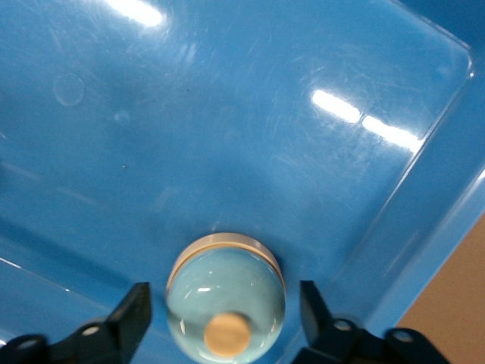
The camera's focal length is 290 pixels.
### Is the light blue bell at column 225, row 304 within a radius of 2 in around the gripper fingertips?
yep

